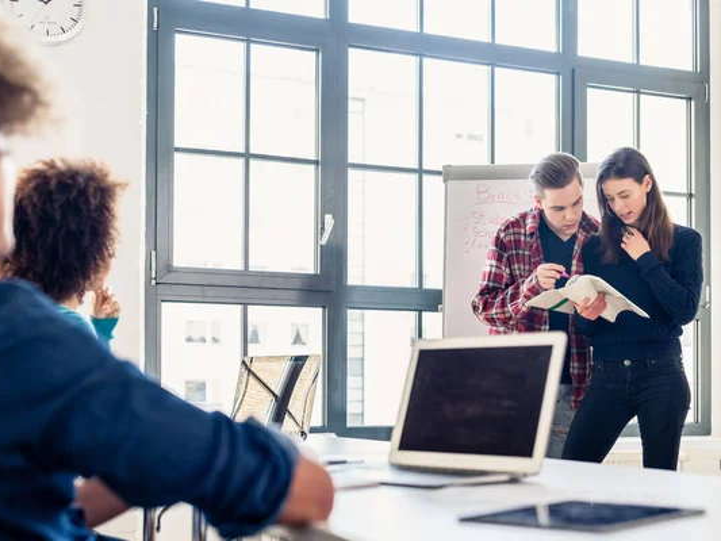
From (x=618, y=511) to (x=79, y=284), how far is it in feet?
3.30

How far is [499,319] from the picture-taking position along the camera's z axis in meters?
3.24

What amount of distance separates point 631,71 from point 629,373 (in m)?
2.53

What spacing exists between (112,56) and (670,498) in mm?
3001

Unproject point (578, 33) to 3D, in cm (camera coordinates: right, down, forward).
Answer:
(108, -118, 471)

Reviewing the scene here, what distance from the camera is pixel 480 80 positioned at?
450 cm

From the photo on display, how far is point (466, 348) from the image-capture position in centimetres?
160

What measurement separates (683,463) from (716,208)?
1.30 meters

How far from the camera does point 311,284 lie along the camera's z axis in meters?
4.07

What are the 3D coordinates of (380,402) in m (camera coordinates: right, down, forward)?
(0.09, 0.59, 4.25)

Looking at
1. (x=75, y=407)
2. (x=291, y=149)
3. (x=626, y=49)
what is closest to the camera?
(x=75, y=407)

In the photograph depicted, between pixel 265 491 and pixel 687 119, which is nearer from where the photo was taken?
pixel 265 491

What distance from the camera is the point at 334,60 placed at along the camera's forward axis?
417 centimetres

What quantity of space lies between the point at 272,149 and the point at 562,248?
4.69ft

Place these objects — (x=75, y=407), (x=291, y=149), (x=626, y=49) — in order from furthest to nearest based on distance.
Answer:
(x=626, y=49) > (x=291, y=149) > (x=75, y=407)

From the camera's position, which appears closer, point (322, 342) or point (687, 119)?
point (322, 342)

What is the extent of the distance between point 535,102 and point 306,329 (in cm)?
160

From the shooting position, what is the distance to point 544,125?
4.63m

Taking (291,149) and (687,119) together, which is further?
(687,119)

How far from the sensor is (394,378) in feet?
14.0

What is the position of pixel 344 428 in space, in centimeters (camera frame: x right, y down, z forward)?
(-7, 68, 413)

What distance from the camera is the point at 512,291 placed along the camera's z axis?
128 inches

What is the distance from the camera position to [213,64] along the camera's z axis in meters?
4.01
